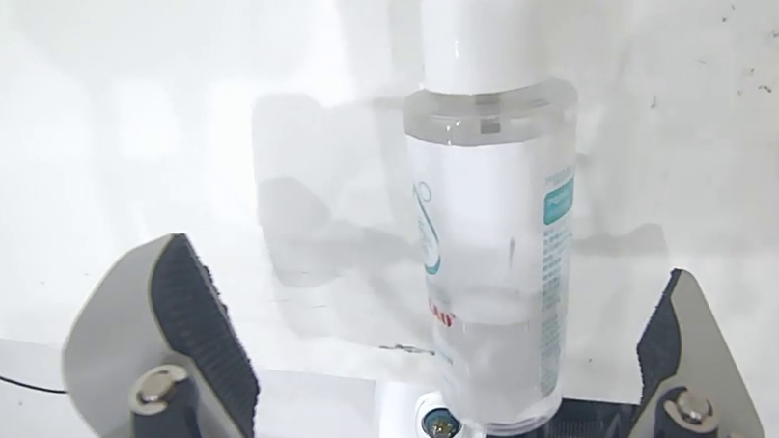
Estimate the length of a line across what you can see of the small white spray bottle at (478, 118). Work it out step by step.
Real size ~ 3.7 cm
Endpoints: (404, 116), (574, 122)
Size in the image = sqrt((574 - 404)**2 + (122 - 116)**2) = 170 px
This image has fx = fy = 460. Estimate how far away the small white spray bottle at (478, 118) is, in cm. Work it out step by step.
Distance = focal length * real size / size in the image = 460 * 3.7 / 170 = 10.0 cm
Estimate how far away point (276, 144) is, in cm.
12.9
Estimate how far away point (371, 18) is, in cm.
11.2
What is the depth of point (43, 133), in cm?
12.8
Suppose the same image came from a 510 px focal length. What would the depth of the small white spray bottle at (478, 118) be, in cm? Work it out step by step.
Distance = focal length * real size / size in the image = 510 * 3.7 / 170 = 11.1 cm
